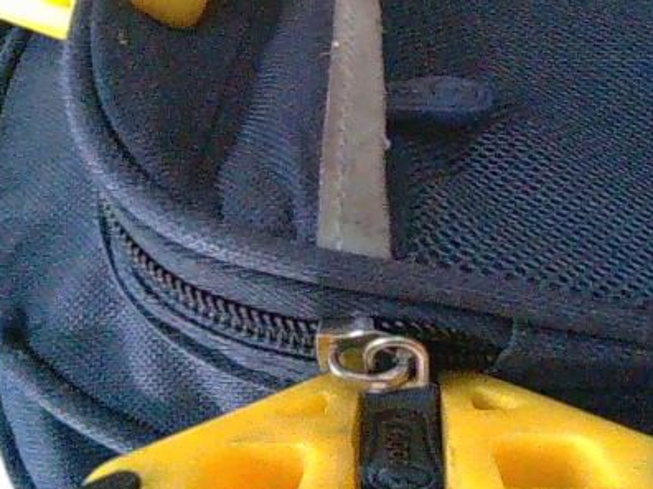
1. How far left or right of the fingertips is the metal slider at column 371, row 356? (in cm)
0.3 left
